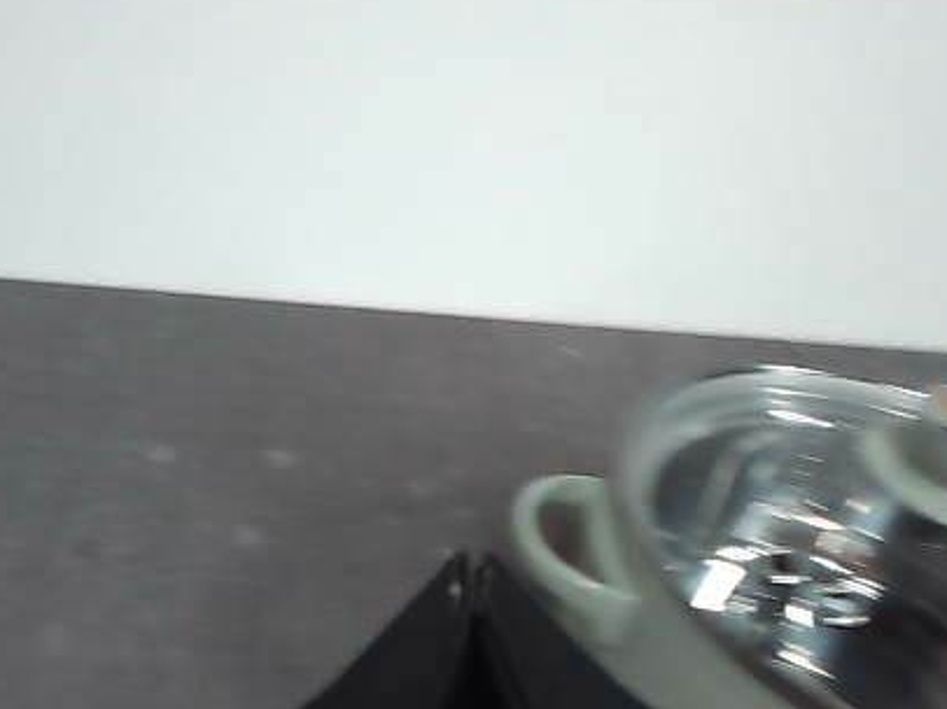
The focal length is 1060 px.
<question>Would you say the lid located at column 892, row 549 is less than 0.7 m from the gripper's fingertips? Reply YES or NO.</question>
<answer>YES.</answer>
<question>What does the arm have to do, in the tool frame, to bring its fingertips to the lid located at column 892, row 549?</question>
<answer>0.155 m right, 0.126 m down, 0.232 m forward.</answer>
